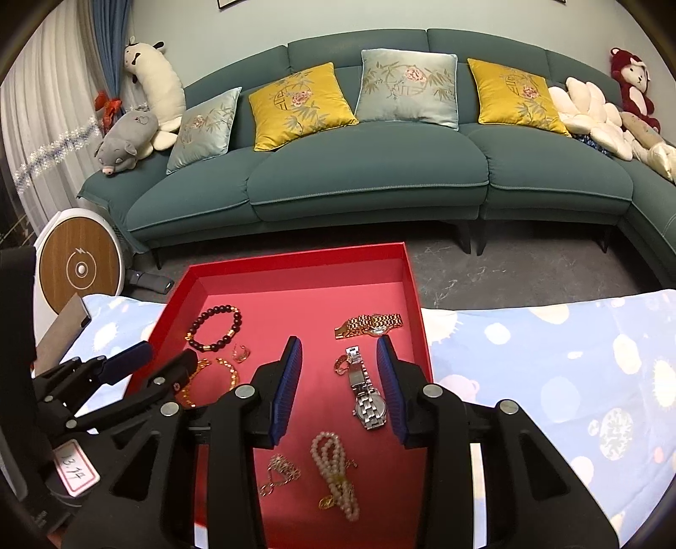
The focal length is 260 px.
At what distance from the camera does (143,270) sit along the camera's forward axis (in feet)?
3.76

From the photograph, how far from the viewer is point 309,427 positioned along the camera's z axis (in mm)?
167

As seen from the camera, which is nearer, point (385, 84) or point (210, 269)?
point (210, 269)

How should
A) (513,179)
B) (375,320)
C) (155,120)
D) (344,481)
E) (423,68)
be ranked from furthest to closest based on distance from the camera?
(155,120) → (423,68) → (513,179) → (375,320) → (344,481)

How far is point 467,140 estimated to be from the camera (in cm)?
63.7

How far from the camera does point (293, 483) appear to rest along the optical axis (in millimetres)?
134

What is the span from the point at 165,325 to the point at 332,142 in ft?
2.39

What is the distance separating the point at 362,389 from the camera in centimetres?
17.4

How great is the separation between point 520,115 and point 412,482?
3.705 ft

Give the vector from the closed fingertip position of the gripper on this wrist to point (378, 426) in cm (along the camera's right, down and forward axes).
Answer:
(2.6, 6.9, 2.7)

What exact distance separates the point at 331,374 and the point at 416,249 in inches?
30.45

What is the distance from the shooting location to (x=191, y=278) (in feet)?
0.87

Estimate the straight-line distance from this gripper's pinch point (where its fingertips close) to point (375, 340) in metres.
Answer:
0.10

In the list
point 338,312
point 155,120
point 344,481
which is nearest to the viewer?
point 344,481

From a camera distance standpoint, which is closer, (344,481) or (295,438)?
(344,481)

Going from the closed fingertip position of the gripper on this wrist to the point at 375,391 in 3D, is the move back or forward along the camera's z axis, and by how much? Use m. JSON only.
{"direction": "forward", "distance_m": 0.046}

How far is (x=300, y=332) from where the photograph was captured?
0.774ft

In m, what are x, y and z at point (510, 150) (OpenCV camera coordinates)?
(0.499, -0.358, 0.569)

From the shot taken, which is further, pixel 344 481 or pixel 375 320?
pixel 375 320

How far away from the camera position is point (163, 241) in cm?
92.8

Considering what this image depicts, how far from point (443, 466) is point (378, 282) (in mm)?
220

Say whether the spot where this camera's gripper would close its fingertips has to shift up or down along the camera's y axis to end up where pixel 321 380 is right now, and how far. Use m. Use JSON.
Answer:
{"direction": "down", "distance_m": 0.049}

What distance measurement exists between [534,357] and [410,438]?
175 mm

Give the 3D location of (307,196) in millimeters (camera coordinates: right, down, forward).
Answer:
(-85, -211, 686)

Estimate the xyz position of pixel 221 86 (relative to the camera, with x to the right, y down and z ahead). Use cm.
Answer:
(-65.1, -104.3, 105.6)

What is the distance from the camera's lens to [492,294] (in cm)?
68.5

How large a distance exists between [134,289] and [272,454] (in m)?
1.34
